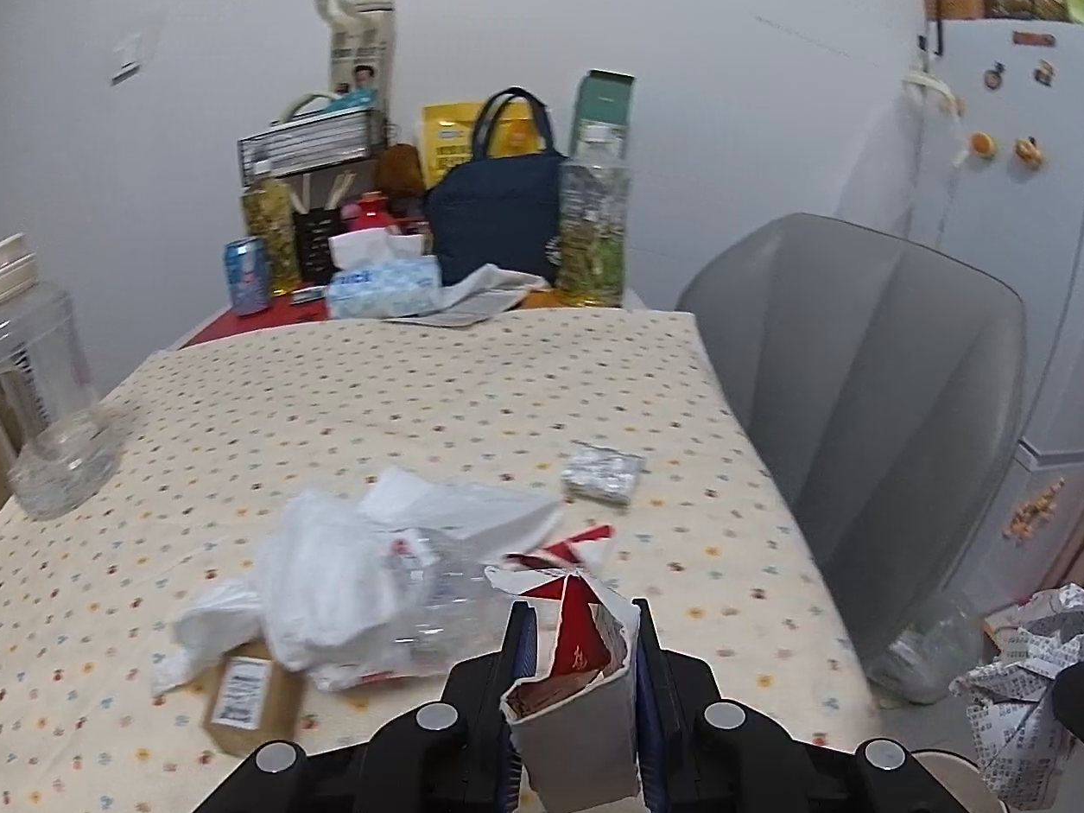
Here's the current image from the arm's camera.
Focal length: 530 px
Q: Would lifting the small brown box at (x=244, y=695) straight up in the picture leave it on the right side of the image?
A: No
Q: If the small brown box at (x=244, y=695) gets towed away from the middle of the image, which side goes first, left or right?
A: Left
